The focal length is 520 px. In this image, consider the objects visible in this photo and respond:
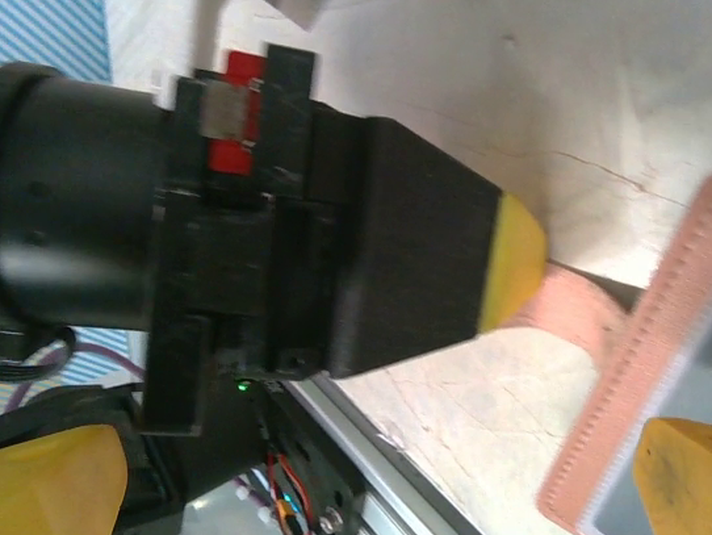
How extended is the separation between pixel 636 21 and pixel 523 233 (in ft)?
0.181

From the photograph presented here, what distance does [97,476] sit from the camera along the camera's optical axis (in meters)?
0.089

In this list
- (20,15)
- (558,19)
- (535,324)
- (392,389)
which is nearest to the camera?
(558,19)

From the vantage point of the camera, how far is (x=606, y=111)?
0.127 metres

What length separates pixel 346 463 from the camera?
274 millimetres

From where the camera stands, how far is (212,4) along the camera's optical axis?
0.099 meters

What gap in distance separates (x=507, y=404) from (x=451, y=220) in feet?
0.294

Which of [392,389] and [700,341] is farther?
[392,389]

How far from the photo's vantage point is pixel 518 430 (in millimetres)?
177

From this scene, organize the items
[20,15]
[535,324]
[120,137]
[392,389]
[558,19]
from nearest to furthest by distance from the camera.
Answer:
[120,137] → [558,19] → [535,324] → [392,389] → [20,15]

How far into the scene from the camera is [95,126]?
0.325 feet

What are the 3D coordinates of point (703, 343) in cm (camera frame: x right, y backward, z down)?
(7.7, -11.2, 1.7)

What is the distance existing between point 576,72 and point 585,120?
12 mm

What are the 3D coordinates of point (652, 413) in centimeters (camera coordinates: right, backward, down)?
(7.2, -12.4, 3.6)

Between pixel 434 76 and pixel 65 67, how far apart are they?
422 mm

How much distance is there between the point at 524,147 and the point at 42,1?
45.4 cm

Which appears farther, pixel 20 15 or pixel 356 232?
pixel 20 15

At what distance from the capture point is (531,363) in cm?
16.5

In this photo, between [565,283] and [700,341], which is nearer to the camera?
[700,341]

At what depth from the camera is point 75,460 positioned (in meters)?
0.082

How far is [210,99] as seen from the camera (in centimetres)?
8.3

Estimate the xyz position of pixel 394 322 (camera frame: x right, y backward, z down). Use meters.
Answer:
(0.009, -0.117, 0.012)

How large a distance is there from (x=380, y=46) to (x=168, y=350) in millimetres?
140
